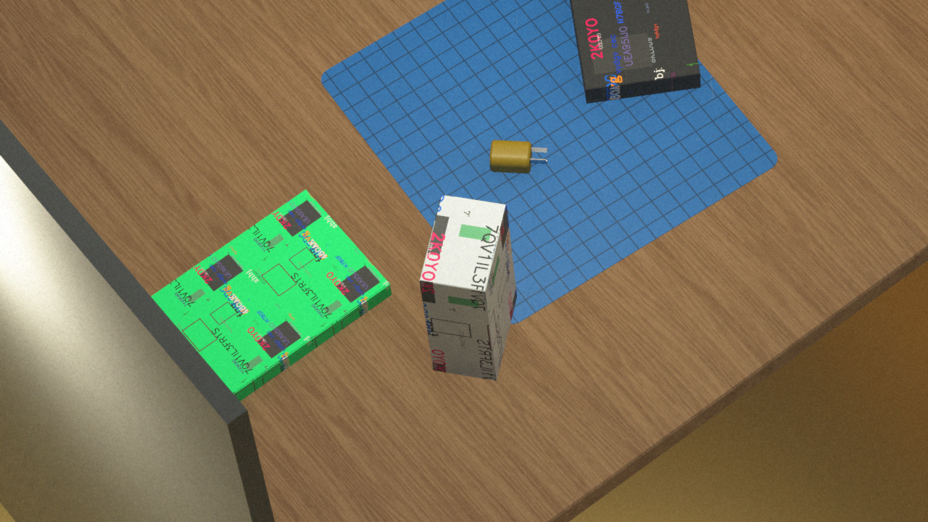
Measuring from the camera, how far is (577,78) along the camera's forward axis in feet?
13.47

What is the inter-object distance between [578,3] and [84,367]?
0.73m

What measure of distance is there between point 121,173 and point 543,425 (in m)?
0.51

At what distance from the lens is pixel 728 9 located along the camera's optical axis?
13.570 feet

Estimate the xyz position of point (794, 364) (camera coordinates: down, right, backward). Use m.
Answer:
(0.117, 0.375, -4.671)

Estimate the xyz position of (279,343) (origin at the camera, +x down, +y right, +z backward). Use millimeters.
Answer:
(79, -178, -3958)

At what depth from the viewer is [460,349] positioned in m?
3.90

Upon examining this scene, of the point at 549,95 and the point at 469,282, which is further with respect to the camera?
the point at 549,95

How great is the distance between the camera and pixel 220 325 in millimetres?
3972

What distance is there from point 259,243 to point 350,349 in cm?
14.2

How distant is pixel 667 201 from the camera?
4.03 metres

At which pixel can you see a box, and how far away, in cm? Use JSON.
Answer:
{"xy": [468, 287], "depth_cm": 379.3}

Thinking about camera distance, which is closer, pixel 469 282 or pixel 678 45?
pixel 469 282

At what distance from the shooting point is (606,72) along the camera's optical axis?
4.08 meters

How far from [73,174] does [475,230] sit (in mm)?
486

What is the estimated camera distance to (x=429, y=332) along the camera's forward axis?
3887 millimetres

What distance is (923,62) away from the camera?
13.420ft
